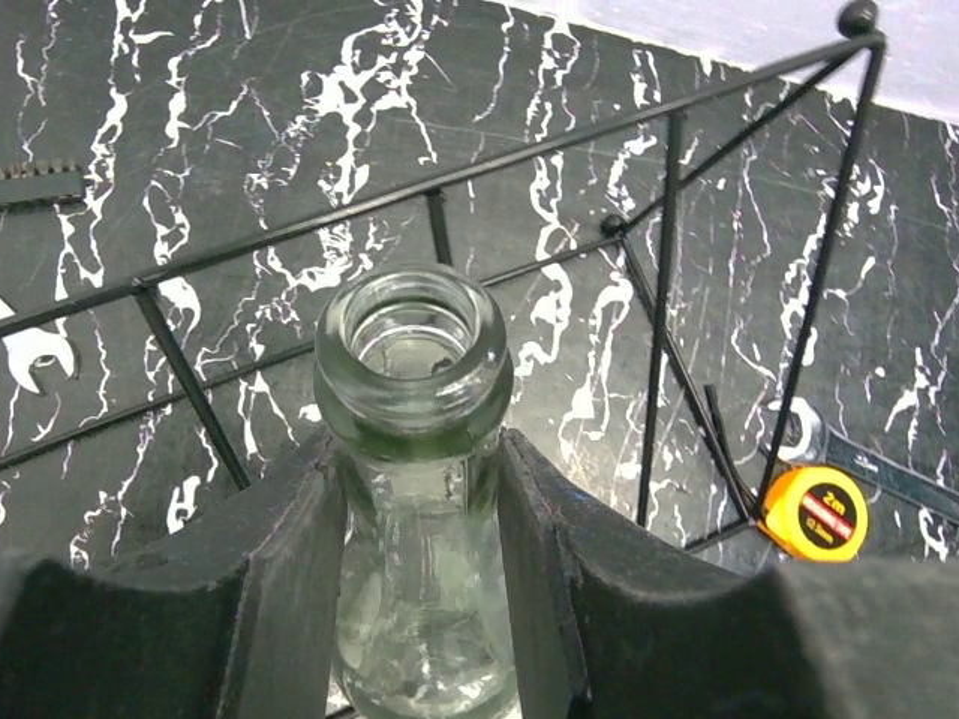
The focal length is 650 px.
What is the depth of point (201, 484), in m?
0.353
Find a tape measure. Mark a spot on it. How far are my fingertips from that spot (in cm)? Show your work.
Where the fingertips would meet: pixel (421, 443), depth ~ 14.9 cm
Tape measure: pixel (815, 502), depth ~ 38.2 cm
Forward = object depth - fingertip depth = 38.2 - 14.9 = 23.3 cm
Right of the fingertips ~ 23.1 cm
Down from the fingertips ~ 6.4 cm
Distance = sqrt(forward**2 + right**2 + down**2) = sqrt(23.3**2 + 23.1**2 + 6.4**2) = 33.4 cm
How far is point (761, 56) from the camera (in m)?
0.436
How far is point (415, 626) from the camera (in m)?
0.160
